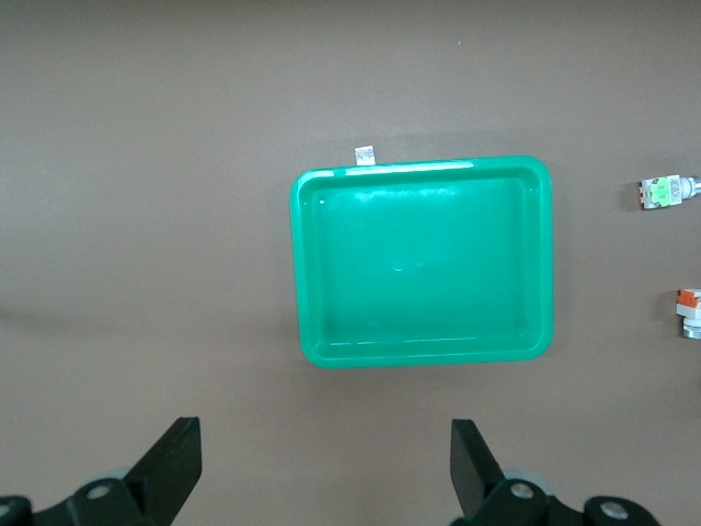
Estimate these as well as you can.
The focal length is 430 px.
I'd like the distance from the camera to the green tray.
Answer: 576mm
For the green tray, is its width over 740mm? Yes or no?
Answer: no
